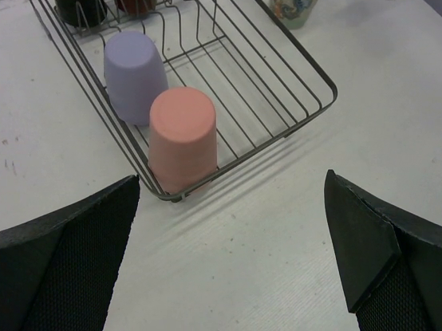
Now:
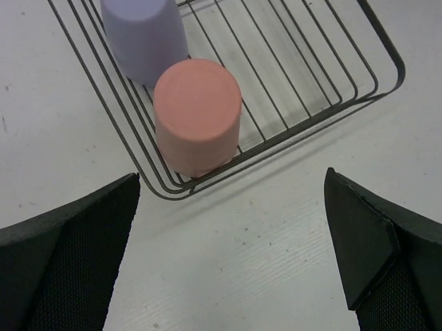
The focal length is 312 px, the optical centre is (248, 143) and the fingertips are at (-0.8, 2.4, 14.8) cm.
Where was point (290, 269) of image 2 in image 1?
[275, 272]
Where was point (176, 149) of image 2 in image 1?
[168, 157]
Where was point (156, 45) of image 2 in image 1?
[147, 87]
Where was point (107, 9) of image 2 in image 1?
[109, 61]
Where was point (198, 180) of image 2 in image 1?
[187, 188]
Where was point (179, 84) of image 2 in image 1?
[169, 104]
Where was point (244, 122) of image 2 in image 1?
[221, 148]
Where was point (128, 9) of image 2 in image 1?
[125, 59]
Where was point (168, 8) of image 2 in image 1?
[155, 58]
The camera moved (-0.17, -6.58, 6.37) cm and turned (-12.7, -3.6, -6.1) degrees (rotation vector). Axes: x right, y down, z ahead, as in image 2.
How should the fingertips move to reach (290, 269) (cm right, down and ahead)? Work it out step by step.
Match in image 1: (275, 272)
Lens distortion: small
Corrected for the turn = (275, 272) rotated by (12.7, 3.6, 6.1) degrees = (283, 200)
Disparity in y = 200 − 269 = -69 px
Pixels from centre = 200 − 143 = 57 px
Depth = (focal length × move down − pixels from centre × move ahead) ÷ disparity = (312 × (-6.58) − 57 × 6.37) ÷ (-69) = (-2052.96 − 363.09) ÷ (-69) = -2416.05 ÷ (-69) = 35.0 cm
Right of the camera = (x − centre x) × depth ÷ focal length = (290 − 248) × 35.0 ÷ 312 = 4.7 cm
Down from the camera = (y − centre y) × depth ÷ focal length = (269 − 143) × 35.0 ÷ 312 = 14.1 cm
From the fingertips = (right, down, depth) − fingertips = (4.7, 14.1, 35.0) − (-0.8, 2.4, 14.8) = (5.5, 11.7, 20.2) cm
Is that point where the fingertips would close? no
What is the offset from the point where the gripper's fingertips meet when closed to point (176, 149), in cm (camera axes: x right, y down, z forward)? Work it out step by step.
Match in image 1: (168, 157)
Lens distortion: small
Corrected for the turn = (168, 157) rotated by (12.7, 3.6, 6.1) degrees = (190, 80)
Disparity in y = 80 − 149 = -69 px
Pixels from centre = 80 − 143 = -63 px
Depth = (focal length × move down − pixels from centre × move ahead) ÷ disparity = (312 × (-6.58) − (-63) × 6.37) ÷ (-69) = (-2052.96 − (-401.31)) ÷ (-69) = -1651.65 ÷ (-69) = 23.9 cm
Right of the camera = (x − centre x) × depth ÷ focal length = (176 − 248) × 23.9 ÷ 312 = -5.5 cm
Down from the camera = (y − centre y) × depth ÷ focal length = (149 − 143) × 23.9 ÷ 312 = 0.5 cm
From the fingertips = (right, down, depth) − fingertips = (-5.5, 0.5, 23.9) − (-0.8, 2.4, 14.8) = (-4.7, -1.9, 9.1) cm
Is that point where the fingertips would close? no
